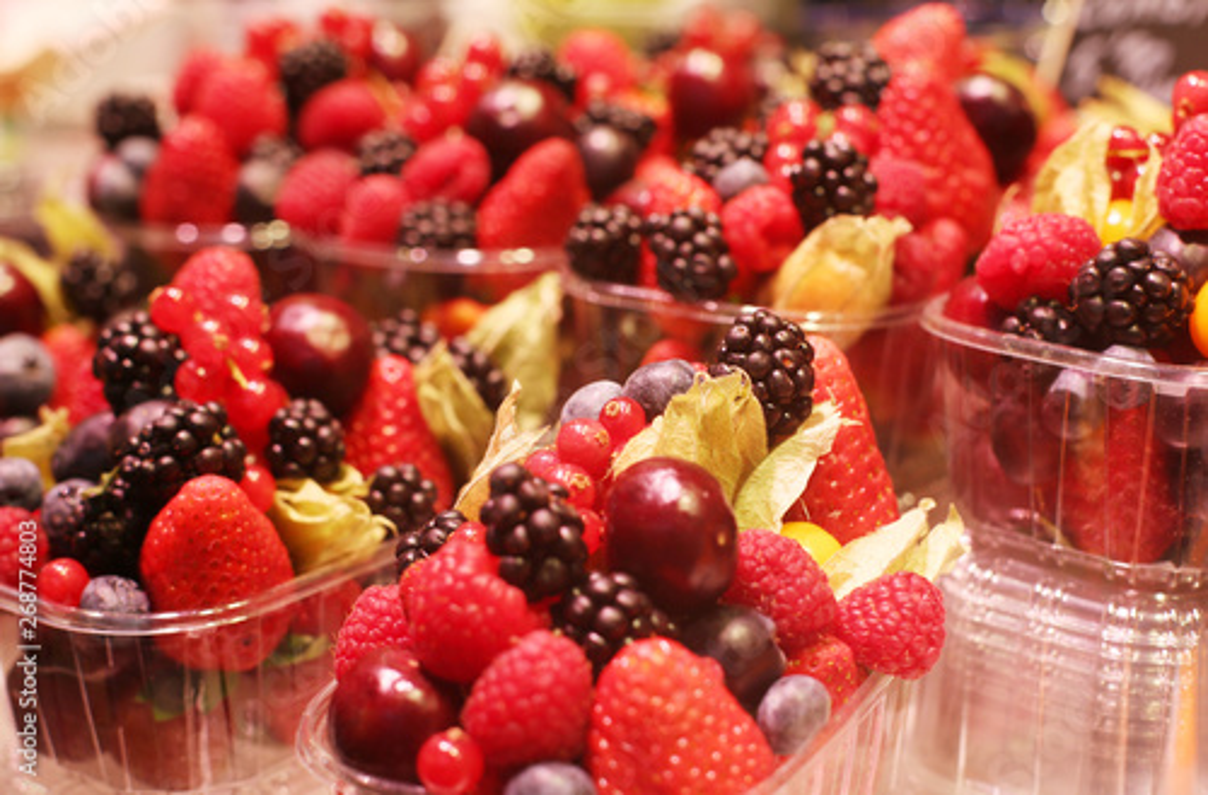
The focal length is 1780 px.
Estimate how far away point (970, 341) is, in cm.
38.4
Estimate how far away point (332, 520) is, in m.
0.388
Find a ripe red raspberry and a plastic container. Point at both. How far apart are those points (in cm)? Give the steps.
Ripe red raspberry: at (465, 612), depth ≈ 29.6 cm
Plastic container: at (800, 774), depth ≈ 30.8 cm
Difference in the image plane ≈ 6.4 cm
Depth difference = 30.8 - 29.6 = 1.2 cm
Straight-line distance = √(difference in the image plane² + depth difference²) = √(6.4² + 1.2²) = 6.5 cm
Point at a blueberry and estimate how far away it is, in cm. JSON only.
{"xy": [793, 714], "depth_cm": 30.3}
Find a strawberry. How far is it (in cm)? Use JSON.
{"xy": [849, 460], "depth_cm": 35.7}
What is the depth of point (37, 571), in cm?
37.9
